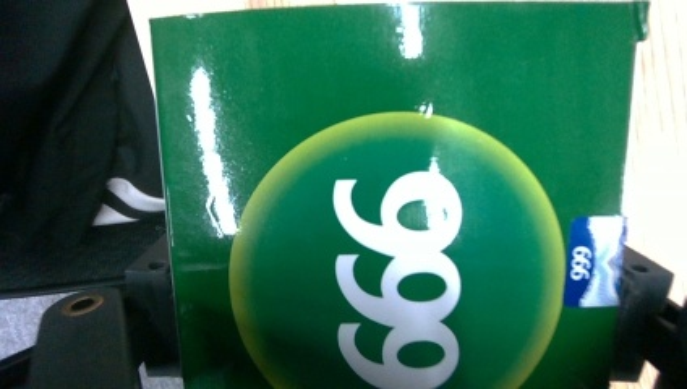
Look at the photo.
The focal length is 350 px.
What's the distance from my viewpoint to the glossy green carton at [389, 201]? Use cm. No need to be exact.
6 cm

Could you estimate how far the surface at [68, 307] is from the camera? Use cm. No need to be exact.
7 cm

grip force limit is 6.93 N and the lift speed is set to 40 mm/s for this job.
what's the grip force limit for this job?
the grip force limit is 6.93 N.

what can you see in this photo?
a shiny green box with 999 printed on it between black gripper fingers, with some dark fabric at the left and a pale wood-look surface behind.

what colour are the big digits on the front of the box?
white or silvery

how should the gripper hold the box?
gently by its sides, without crushing it

How far off is the surface at [537, 323] from whoever took this picture? Use cm. No need to be exact.
6 cm

